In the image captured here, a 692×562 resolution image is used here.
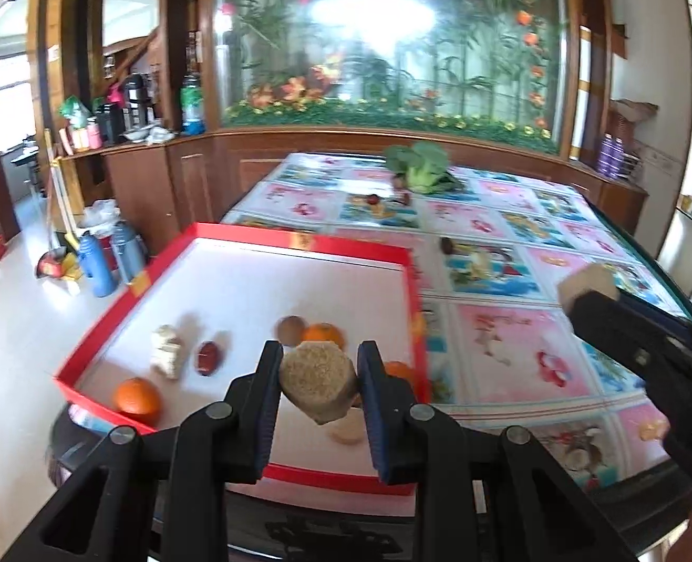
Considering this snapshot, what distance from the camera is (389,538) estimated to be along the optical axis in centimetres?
13.8

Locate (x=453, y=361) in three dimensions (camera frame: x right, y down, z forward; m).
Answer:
(0.092, 0.069, 0.261)

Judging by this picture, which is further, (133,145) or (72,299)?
(72,299)

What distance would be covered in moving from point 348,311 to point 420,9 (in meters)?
1.49

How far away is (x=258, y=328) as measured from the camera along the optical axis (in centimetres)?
26.8

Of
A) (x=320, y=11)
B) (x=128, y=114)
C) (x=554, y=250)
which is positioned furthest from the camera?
(x=128, y=114)

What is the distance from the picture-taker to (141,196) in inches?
54.01

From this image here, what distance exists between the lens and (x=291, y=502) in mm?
157

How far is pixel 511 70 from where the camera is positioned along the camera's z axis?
117.8 centimetres

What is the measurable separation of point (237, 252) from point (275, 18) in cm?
138.5

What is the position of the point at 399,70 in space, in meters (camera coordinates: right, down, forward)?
(0.266, -0.954, 1.240)

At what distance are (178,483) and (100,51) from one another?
8.019 feet

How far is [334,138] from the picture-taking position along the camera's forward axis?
4.368 feet

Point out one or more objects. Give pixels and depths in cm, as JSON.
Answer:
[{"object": "tan hexagonal block", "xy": [317, 386], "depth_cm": 10.0}, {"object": "red tray", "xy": [237, 234], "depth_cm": 36.9}]

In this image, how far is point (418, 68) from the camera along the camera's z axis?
4.020 feet

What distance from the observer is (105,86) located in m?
1.33

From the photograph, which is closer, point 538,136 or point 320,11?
point 320,11
